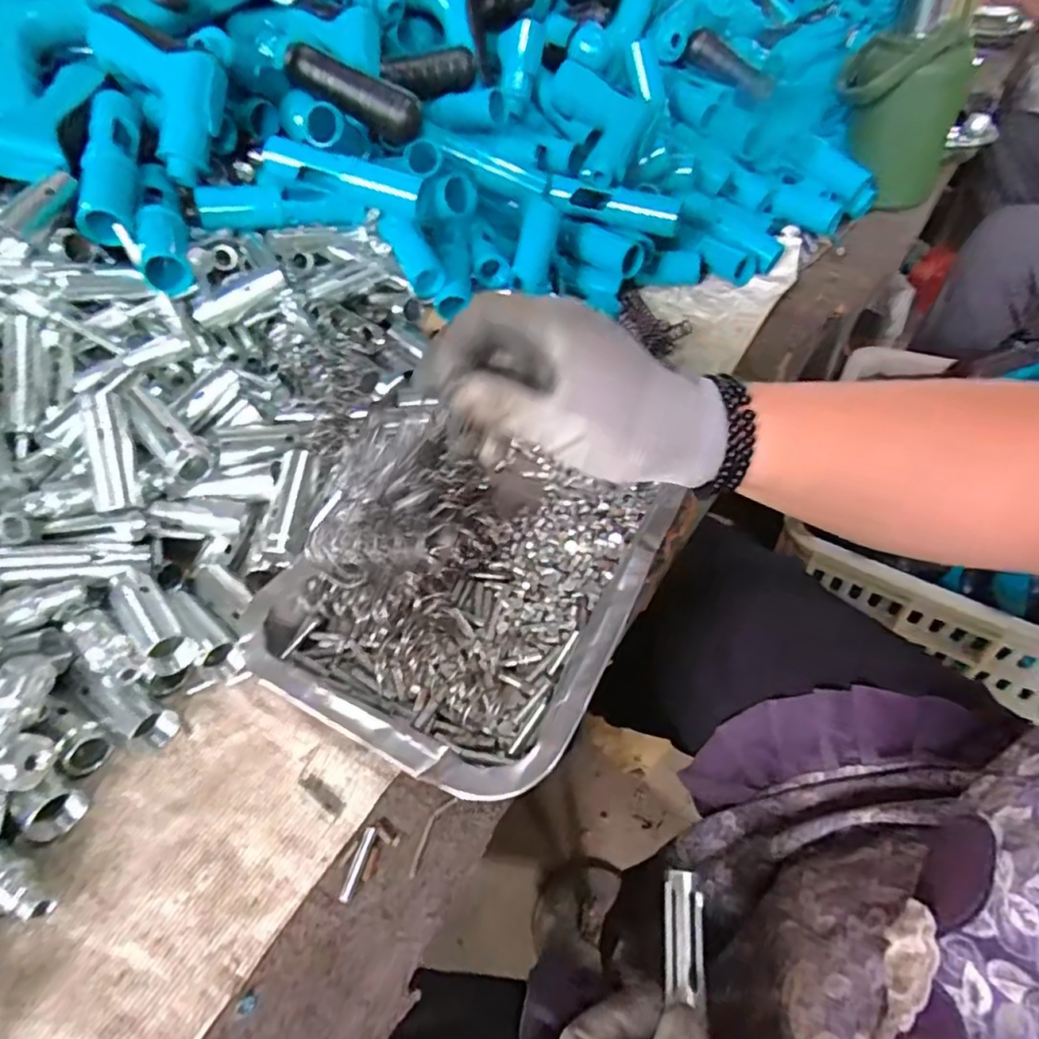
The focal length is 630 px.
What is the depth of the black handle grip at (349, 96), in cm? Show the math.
Edge pixels: (290, 48), (419, 132)
Real span ≈ 11.9 cm
Span in pixels = sqrt((419 - 290)^2 + (132 - 48)^2) = 154 px
Depth = focal length * real span / span in pixels = 630 * 11.9 / 154 = 48.7 cm
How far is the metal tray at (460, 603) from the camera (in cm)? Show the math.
Edge pixels: (531, 455), (383, 759)
Real span ≈ 19.4 cm
Span in pixels = sqrt((531 - 383)^2 + (759 - 455)^2) = 338 px
Depth = focal length * real span / span in pixels = 630 * 19.4 / 338 = 36.2 cm
